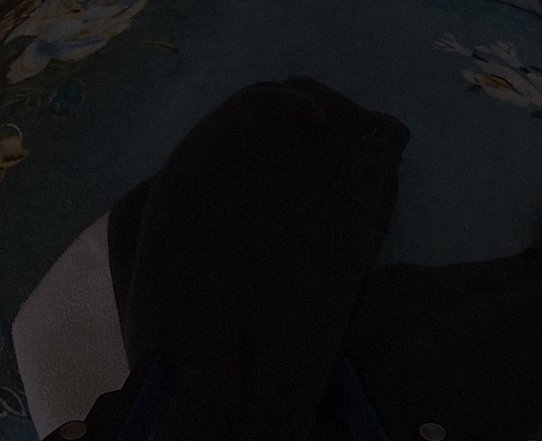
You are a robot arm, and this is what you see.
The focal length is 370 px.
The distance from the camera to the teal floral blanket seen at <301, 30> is 260 millimetres.
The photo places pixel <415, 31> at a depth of 256 millimetres.
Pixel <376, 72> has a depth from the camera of 232 millimetres.
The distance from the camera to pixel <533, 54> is 244 millimetres.
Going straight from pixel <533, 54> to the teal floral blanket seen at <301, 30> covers 210 millimetres.
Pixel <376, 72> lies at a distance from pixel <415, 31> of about 74 millimetres.
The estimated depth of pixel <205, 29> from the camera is 273 millimetres.
